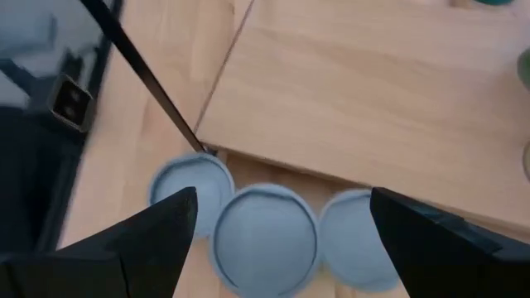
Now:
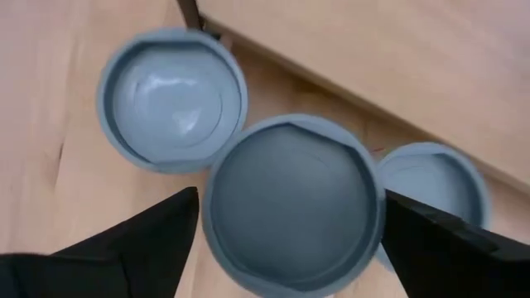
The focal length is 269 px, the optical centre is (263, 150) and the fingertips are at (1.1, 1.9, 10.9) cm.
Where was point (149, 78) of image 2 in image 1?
[173, 184]
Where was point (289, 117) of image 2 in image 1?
[252, 186]
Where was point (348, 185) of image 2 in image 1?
[298, 221]
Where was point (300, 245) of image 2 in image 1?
[268, 266]
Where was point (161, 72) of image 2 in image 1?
[181, 179]
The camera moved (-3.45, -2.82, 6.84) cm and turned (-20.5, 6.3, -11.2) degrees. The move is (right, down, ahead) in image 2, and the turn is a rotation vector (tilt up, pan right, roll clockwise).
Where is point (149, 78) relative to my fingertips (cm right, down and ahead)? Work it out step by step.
Match in image 1: (173, 184)
Lens distortion: small, but the parallax is too slight for a reliable depth
Depth ≈ 12.1 cm
Right of the camera = (x - centre x) × depth / focal length = (149 - 263) × 12.1 / 269 = -5.1 cm
Down from the camera = (y - centre y) × depth / focal length = (78 - 150) × 12.1 / 269 = -3.2 cm
Offset = (right, down, depth) - fingertips = (-5.1, -3.2, 12.1) - (1.1, 1.9, 10.9) = (-6.2, -5.1, 1.2) cm
Between the fingers? no
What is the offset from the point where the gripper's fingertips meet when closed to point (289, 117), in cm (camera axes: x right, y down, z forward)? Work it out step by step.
Match in image 1: (252, 186)
Lens distortion: small
Corrected for the turn = (252, 186) rotated by (20.5, -6.3, 11.2) degrees = (224, 83)
Disparity in x = 224 - 289 = -65 px
Pixels from centre = 224 - 263 = -39 px
Depth = (focal length × move right - pixels from centre × move ahead) / disparity = (269 × (-3.45) - (-39) × 6.84) / (-65) = (-928.05 - (-266.76)) / (-65) = -661.29 / (-65) = 10.2 cm
Right of the camera = (x - centre x) × depth / focal length = (289 - 263) × 10.2 / 269 = 1.0 cm
Down from the camera = (y - centre y) × depth / focal length = (117 - 150) × 10.2 / 269 = -1.3 cm
Offset = (right, down, depth) - fingertips = (1.0, -1.3, 10.2) - (1.1, 1.9, 10.9) = (-0.1, -3.2, -0.7) cm
Between the fingers? no
